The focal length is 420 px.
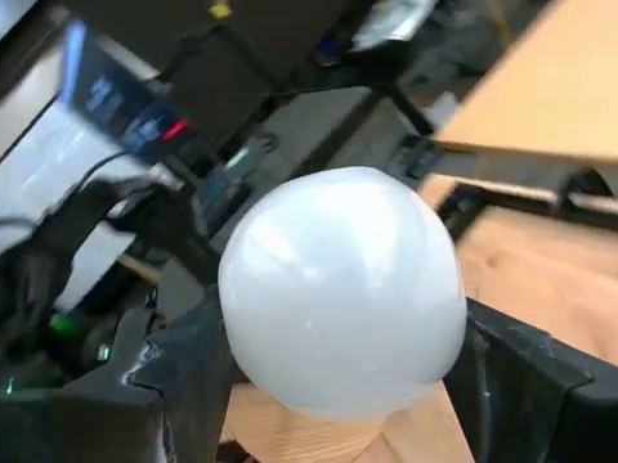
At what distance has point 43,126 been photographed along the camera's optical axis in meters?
2.125

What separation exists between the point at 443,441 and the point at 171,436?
0.448 m

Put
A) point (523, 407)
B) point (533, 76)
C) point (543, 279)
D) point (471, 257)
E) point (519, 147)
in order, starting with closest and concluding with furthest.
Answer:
1. point (523, 407)
2. point (543, 279)
3. point (471, 257)
4. point (519, 147)
5. point (533, 76)

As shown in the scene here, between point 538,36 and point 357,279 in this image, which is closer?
point 357,279

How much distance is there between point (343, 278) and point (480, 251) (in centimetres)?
54.4

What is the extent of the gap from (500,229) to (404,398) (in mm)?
548

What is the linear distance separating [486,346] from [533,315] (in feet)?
1.464

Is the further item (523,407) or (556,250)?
(556,250)

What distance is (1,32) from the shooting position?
1.950 metres

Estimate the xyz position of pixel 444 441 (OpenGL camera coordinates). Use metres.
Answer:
(0.141, -0.219, -0.434)

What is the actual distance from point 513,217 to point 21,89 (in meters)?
2.379

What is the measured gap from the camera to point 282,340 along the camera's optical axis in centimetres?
8.4

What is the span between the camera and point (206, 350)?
0.247ft

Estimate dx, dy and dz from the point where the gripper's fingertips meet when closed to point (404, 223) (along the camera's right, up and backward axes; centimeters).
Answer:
(1.3, 2.1, 2.1)

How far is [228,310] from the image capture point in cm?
8.7

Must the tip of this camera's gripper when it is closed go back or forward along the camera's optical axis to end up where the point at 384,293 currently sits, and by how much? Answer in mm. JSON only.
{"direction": "back", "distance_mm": 27}

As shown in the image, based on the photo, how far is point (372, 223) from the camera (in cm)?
8.7

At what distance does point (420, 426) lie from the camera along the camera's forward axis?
46.3 centimetres

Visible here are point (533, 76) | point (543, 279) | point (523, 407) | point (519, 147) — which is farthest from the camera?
point (533, 76)

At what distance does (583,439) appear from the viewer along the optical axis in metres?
0.056

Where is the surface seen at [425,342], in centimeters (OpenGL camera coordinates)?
(2.3, -2.2, -8.4)

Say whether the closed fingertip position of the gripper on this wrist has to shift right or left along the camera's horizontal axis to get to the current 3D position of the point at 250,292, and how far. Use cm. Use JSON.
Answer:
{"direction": "left", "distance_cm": 1.9}

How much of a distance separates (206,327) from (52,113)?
8.246 feet

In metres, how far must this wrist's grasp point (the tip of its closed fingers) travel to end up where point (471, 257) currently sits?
0.519

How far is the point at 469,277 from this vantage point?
1.844 ft

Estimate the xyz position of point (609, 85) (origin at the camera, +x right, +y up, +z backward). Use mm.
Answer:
(441, 215, -621)

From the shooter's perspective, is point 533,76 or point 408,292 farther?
point 533,76
